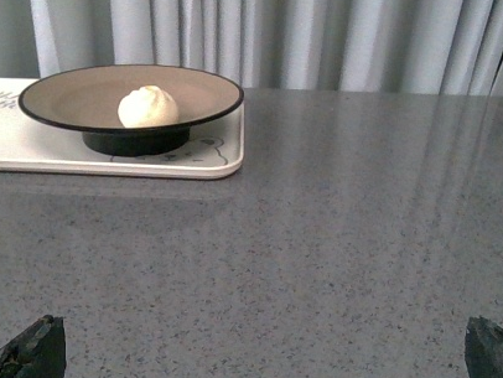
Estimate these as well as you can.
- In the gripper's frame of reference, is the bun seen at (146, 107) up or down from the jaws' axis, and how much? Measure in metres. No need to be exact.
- Down 0.07 m.
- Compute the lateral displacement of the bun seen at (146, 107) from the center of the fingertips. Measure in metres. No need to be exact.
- Left 0.07 m.
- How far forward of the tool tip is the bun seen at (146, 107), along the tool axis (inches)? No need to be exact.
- ~15 in.
